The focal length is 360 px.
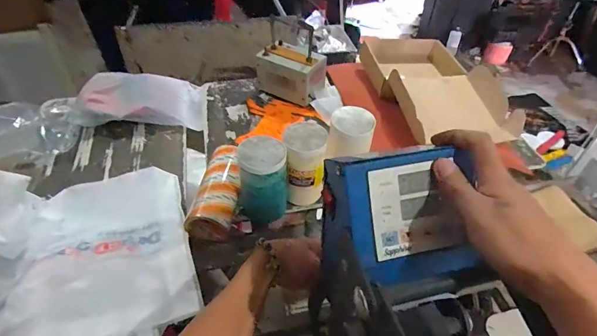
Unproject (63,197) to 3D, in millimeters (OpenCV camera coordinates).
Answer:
(-511, 65, 802)

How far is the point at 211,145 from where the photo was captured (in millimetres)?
942

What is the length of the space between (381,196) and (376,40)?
104.0 centimetres

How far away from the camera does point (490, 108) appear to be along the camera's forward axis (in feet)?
3.171

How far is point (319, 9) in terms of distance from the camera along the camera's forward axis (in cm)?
211.9

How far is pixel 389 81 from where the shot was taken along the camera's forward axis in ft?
3.276

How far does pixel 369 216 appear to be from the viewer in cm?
32.3

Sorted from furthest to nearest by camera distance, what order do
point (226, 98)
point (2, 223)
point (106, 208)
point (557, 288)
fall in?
point (226, 98) → point (106, 208) → point (2, 223) → point (557, 288)

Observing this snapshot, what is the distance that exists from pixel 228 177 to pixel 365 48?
0.636 m

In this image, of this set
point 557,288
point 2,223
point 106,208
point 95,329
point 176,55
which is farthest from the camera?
point 176,55

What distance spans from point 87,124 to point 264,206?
1.737ft

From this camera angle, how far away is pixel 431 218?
1.081ft

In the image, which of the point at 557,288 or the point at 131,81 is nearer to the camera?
the point at 557,288

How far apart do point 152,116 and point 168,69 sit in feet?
2.335

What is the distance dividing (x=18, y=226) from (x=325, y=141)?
0.583 meters

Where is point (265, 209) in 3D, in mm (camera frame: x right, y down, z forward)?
(-70, 87, 768)

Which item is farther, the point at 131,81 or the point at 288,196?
the point at 131,81

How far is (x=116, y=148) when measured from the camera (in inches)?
35.58

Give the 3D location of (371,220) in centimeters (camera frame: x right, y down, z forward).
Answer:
(6.5, 4.7, 32.3)

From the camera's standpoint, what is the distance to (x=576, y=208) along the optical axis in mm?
804

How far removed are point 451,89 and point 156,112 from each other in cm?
84.6

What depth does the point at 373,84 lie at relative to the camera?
3.435 ft
